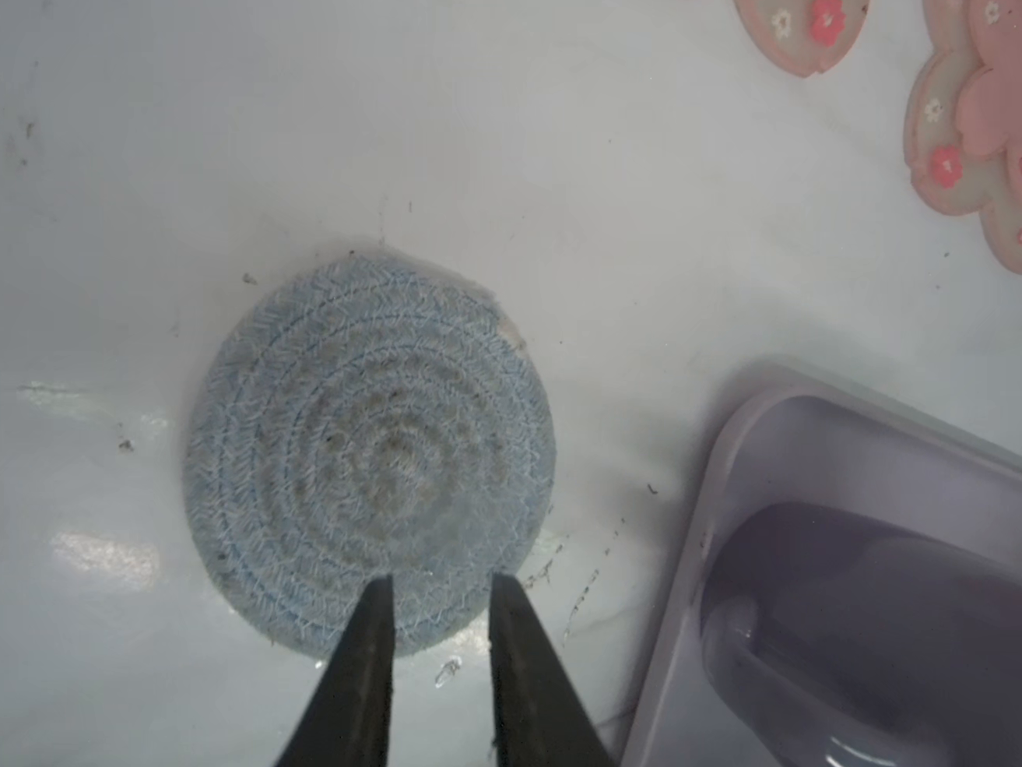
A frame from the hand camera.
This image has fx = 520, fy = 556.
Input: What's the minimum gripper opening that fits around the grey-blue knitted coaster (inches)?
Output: 4.2 inches
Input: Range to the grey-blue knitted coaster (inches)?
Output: 6.0 inches
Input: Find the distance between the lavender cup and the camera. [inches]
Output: 5.4 inches
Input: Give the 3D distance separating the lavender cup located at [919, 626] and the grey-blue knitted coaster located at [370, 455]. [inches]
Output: 6.0 inches
